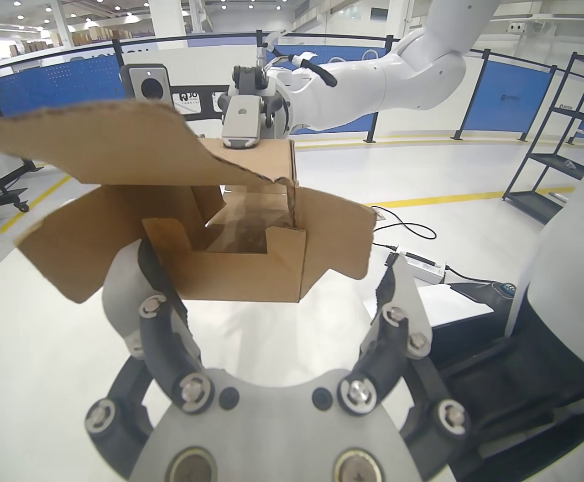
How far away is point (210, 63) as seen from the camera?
2.18 meters

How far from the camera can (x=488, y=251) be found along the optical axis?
1.27 m

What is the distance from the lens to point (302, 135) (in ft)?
9.77

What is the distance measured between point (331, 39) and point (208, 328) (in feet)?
11.17

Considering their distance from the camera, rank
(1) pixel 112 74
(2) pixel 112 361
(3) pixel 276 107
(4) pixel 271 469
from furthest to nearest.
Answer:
(1) pixel 112 74 > (2) pixel 112 361 > (3) pixel 276 107 > (4) pixel 271 469

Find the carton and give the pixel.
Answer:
(136, 136)

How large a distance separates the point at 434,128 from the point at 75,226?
4244 mm

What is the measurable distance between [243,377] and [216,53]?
9.526ft

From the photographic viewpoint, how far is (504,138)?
307.9 centimetres

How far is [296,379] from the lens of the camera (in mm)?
228

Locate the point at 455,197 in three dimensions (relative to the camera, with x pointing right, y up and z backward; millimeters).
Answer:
(1497, 403, -1784)

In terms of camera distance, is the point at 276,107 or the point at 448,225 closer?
the point at 276,107

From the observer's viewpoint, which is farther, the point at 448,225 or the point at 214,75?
the point at 214,75

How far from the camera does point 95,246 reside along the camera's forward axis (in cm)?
8.6

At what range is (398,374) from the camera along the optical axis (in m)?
0.06

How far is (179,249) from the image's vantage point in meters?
0.11

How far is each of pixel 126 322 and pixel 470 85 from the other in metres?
4.32

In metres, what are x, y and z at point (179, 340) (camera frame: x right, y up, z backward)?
(-0.035, -0.034, -0.076)
